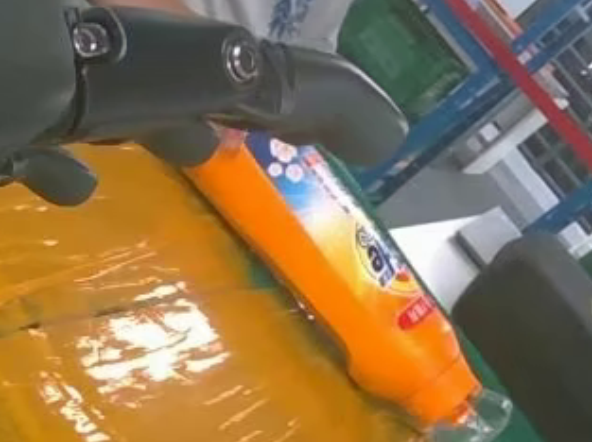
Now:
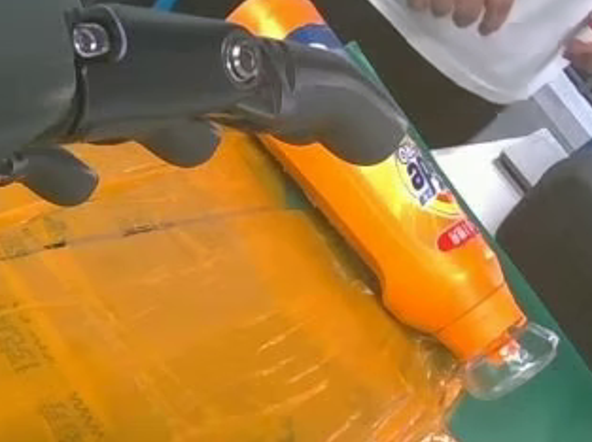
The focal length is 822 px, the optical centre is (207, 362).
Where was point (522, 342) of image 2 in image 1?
[479, 410]
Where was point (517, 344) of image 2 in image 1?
[474, 412]
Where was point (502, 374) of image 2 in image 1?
[462, 439]
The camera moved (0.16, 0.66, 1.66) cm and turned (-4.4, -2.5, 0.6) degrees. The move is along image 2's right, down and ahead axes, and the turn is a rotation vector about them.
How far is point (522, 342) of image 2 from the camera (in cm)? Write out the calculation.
Same point in image 1: (479, 410)
Lens distortion: small
With the camera's turn undone = (479, 410) rotated by (4.4, 2.5, -0.6) degrees = (519, 344)
Disparity in x = 519 − 522 = -3 px, too small to triangulate
Estimated depth ≈ 53.7 cm
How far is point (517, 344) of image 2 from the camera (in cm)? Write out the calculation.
Same point in image 1: (474, 412)
Lens distortion: small
With the camera's turn undone = (474, 412) rotated by (4.4, 2.5, -0.6) degrees = (514, 346)
Disparity in x = 514 − 517 = -3 px, too small to triangulate
Estimated depth ≈ 53.5 cm
